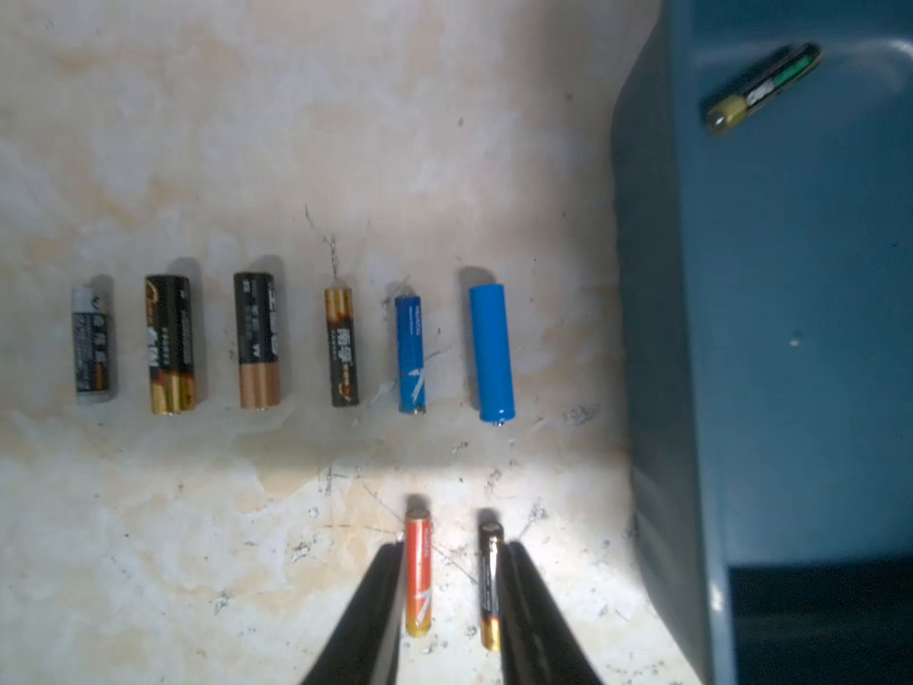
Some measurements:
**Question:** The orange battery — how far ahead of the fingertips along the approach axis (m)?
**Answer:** About 0.032 m

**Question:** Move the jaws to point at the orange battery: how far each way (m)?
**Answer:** Left 0.017 m and down 0.052 m

